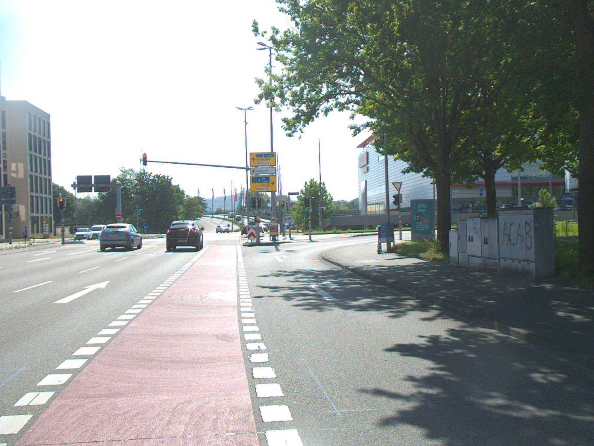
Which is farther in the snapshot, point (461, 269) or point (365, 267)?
point (365, 267)

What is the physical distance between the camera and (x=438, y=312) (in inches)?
424

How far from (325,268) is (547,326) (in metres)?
13.7

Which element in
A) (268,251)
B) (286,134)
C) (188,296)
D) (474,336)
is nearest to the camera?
(474,336)

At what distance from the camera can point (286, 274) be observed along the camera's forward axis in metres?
19.7

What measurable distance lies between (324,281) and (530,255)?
5371 mm

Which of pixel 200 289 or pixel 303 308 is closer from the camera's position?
pixel 303 308

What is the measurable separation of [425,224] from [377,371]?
99.8ft

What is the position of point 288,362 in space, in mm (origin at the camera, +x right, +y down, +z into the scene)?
(-97, 1463, 6942)

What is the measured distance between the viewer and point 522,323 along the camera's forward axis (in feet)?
28.8

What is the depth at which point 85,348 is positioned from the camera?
7.84 meters

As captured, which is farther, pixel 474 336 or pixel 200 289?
pixel 200 289

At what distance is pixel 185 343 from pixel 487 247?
11.2 metres

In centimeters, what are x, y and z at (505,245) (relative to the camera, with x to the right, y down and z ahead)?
(541, 55, 1602)

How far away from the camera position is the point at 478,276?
1578 cm

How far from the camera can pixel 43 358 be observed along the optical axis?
734cm

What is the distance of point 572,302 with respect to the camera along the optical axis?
10498 mm

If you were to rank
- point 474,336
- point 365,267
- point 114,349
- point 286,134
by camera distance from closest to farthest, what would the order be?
point 114,349
point 474,336
point 365,267
point 286,134

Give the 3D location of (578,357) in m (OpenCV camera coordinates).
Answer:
(3.19, 1.45, 6.96)

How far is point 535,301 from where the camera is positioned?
437 inches

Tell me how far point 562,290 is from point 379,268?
8.45 m

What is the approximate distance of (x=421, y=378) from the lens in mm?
6202

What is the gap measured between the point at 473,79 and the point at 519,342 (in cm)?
1576
